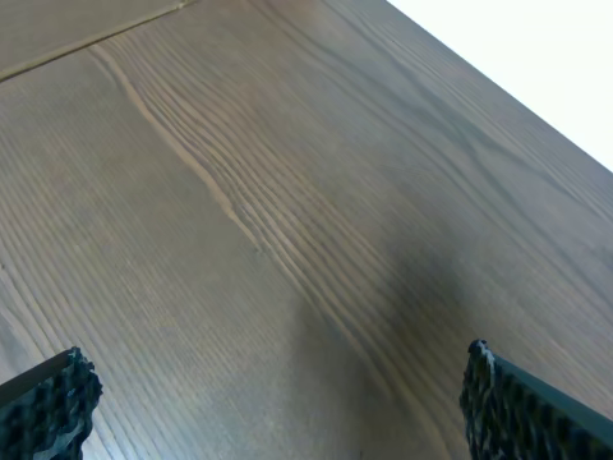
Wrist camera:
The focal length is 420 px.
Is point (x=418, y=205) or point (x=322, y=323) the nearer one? Point (x=322, y=323).
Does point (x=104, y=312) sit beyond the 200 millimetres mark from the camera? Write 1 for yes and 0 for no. 1
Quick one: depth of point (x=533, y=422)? Approximately 79 millimetres.
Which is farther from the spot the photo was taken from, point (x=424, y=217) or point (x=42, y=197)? Point (x=424, y=217).
